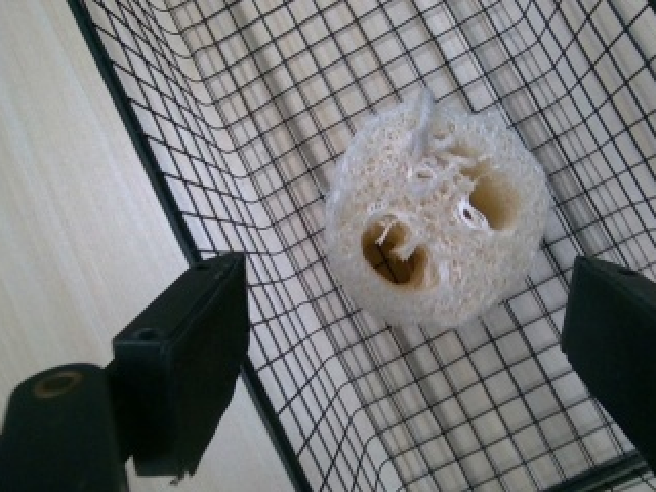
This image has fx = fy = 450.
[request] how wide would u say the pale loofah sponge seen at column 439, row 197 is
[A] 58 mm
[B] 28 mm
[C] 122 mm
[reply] [A]
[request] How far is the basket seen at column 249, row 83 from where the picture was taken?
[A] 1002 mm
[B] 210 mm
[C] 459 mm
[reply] [B]
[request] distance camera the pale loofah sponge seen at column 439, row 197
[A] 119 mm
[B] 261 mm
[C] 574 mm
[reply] [A]
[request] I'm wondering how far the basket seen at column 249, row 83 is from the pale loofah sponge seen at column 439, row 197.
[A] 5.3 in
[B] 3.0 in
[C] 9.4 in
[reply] [A]
